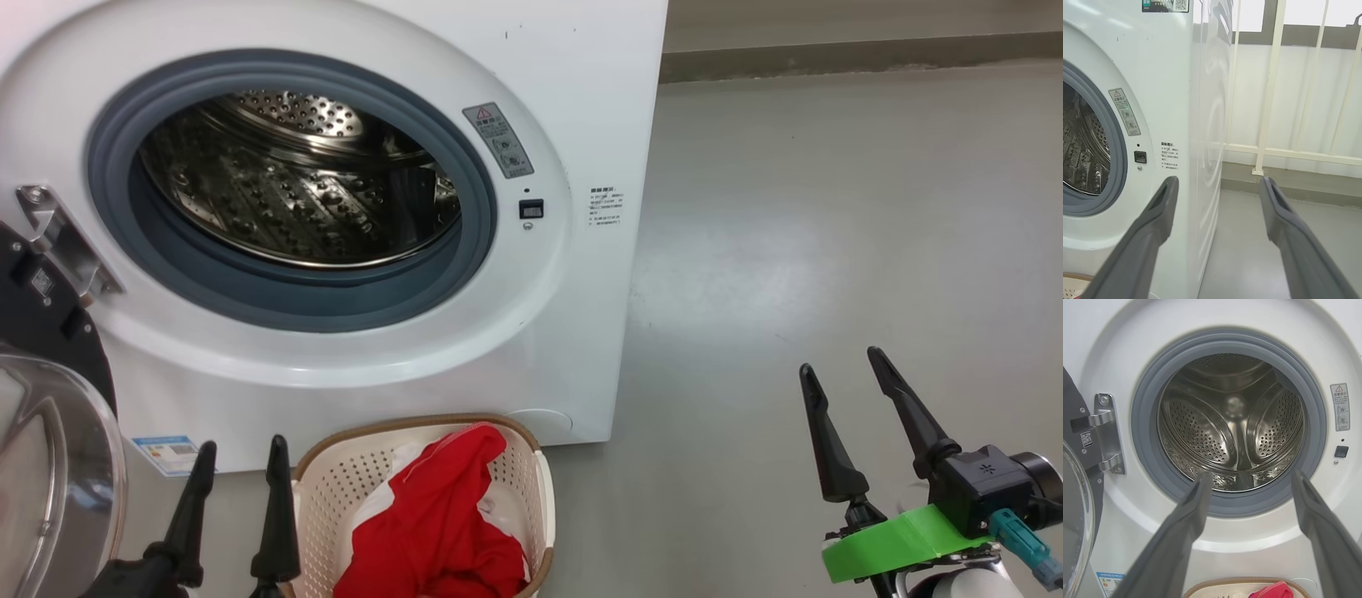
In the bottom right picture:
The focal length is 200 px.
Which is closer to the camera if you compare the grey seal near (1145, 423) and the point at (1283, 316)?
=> The point at (1283, 316) is nearer.
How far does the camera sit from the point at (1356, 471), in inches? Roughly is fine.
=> 13 in or so.
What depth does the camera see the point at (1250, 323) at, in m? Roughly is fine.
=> It's about 0.27 m away.
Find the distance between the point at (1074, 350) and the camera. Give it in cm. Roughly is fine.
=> Close to 30 cm.
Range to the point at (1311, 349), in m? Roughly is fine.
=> The depth is 0.27 m.
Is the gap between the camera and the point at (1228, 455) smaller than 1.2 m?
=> Yes.
